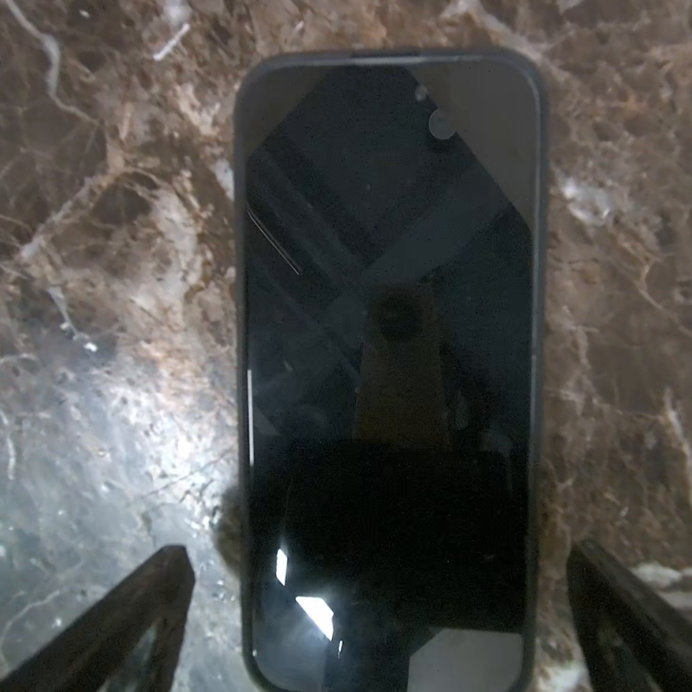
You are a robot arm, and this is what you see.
What is the Euclidean distance from the gripper fingertips to the black phone case at (x=334, y=59)?
4.6 inches
